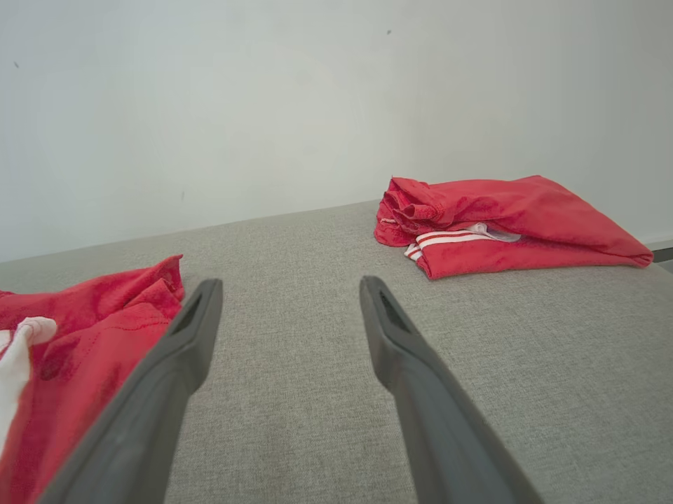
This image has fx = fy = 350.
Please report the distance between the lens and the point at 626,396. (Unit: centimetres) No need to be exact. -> around 20 centimetres
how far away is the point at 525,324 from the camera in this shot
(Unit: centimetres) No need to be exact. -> around 25 centimetres
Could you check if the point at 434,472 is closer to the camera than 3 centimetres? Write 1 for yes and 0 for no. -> 0
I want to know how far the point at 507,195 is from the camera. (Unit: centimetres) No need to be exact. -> around 33 centimetres
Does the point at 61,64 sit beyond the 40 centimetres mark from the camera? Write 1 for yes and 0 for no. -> 1
